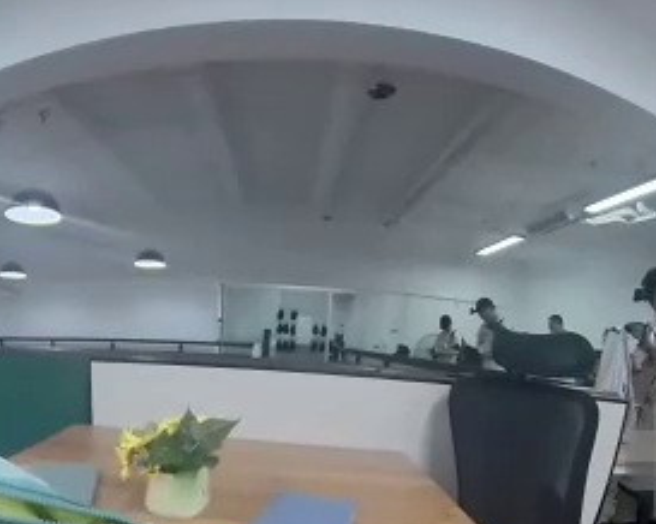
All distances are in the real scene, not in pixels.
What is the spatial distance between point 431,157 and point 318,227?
2.030 meters

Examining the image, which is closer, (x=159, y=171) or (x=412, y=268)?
(x=159, y=171)

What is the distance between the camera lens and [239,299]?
5.376 m

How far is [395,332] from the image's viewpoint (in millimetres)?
5793

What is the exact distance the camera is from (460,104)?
11.671 feet

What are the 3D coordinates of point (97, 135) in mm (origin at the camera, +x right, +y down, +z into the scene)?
(-2143, -1418, 3294)

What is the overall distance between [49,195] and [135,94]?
115.5 centimetres

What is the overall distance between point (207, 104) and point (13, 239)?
362.9 cm

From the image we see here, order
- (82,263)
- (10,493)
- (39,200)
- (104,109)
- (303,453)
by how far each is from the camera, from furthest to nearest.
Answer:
(82,263) → (104,109) → (39,200) → (303,453) → (10,493)

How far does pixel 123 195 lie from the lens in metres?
4.383

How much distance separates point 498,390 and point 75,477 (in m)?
1.066

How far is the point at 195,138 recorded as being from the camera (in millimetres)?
3761

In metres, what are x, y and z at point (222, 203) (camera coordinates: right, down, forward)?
(-1.403, -0.858, 5.088)

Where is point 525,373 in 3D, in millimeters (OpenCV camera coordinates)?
(555, 266, 978)

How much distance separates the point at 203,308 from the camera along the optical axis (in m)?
5.215

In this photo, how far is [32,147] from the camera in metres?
3.081

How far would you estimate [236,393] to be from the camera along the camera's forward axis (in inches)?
36.38

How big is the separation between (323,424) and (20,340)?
5.852 metres

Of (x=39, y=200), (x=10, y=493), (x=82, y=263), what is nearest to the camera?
(x=10, y=493)

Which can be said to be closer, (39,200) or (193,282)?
(39,200)

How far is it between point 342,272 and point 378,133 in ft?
7.658

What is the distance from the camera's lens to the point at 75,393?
82.5 centimetres

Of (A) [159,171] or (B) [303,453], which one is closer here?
(B) [303,453]
